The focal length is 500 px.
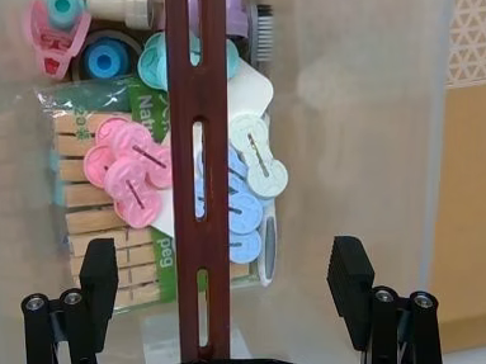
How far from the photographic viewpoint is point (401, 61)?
211 mm

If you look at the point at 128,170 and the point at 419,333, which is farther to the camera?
the point at 128,170

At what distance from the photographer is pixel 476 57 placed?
371mm

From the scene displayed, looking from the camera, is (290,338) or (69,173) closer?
(69,173)

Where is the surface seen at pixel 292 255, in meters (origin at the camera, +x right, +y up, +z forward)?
(0.037, -0.056, 0.380)

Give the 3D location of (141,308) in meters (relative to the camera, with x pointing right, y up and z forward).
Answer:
(-0.067, -0.084, 0.320)

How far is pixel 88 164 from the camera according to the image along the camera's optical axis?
0.910 feet

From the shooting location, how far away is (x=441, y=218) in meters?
0.399

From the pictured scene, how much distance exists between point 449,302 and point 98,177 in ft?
1.004

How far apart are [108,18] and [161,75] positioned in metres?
0.049

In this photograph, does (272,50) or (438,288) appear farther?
(438,288)

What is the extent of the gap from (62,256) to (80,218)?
50 mm

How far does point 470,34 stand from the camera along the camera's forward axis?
1.201 ft

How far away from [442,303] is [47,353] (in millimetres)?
363

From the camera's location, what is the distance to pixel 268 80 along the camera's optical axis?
1.004ft

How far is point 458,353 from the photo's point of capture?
436 mm

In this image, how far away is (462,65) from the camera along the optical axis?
371mm
